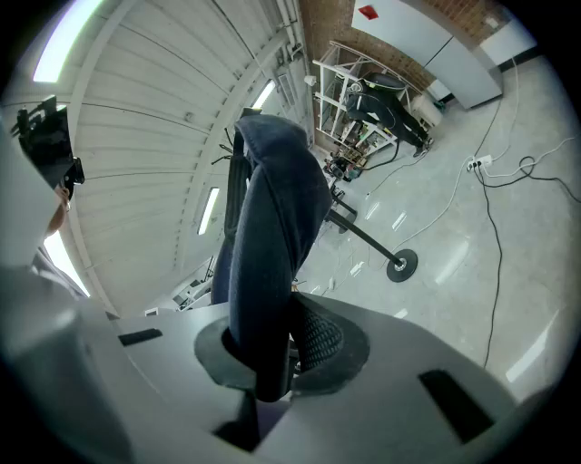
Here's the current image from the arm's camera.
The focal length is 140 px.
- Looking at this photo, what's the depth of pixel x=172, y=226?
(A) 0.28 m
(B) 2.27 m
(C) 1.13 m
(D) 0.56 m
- (B) 2.27 m
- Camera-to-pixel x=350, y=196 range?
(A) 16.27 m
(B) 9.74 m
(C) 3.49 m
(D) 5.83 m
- (C) 3.49 m
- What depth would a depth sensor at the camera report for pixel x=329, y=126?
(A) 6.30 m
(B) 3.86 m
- (B) 3.86 m
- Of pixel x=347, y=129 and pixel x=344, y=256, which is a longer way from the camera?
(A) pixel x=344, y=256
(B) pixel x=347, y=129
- (B) pixel x=347, y=129
